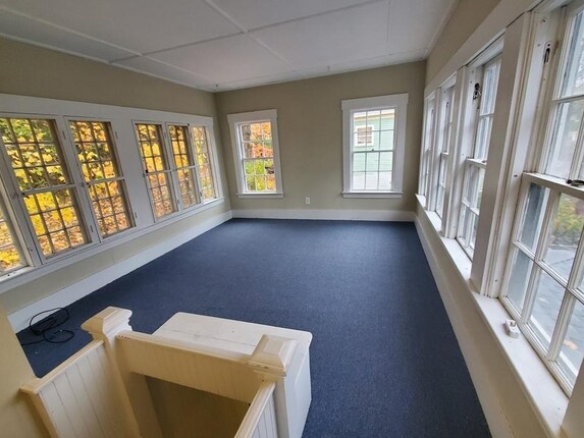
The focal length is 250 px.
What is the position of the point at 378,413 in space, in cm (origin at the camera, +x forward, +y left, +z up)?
(139, -48, -106)

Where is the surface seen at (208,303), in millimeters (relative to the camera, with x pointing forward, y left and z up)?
(2430, 811, -810)

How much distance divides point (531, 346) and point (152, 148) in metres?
4.10

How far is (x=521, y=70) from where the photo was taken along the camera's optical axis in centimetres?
103

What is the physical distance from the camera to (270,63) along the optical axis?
306 centimetres

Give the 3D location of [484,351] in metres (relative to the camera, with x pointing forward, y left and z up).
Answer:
(1.35, -1.04, -0.72)

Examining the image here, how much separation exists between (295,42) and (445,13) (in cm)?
135

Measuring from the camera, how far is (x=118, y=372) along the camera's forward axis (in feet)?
3.72

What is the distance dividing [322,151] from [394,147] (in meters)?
1.17

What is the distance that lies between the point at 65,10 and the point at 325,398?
3.10m

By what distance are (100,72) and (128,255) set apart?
2126 mm

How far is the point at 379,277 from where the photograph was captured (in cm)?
264

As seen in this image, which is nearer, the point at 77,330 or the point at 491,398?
the point at 491,398

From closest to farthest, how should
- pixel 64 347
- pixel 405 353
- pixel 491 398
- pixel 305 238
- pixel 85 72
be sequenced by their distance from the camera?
1. pixel 491 398
2. pixel 405 353
3. pixel 64 347
4. pixel 85 72
5. pixel 305 238

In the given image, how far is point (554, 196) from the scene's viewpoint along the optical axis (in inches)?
37.6

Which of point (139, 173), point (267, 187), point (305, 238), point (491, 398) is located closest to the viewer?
point (491, 398)

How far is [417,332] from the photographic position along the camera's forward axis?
1899 millimetres

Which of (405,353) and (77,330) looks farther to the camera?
(77,330)

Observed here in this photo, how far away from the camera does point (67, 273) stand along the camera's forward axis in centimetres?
255

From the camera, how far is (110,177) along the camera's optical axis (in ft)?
9.53

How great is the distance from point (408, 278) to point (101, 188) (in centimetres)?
356

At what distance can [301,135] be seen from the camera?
4266mm

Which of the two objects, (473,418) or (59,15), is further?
(59,15)
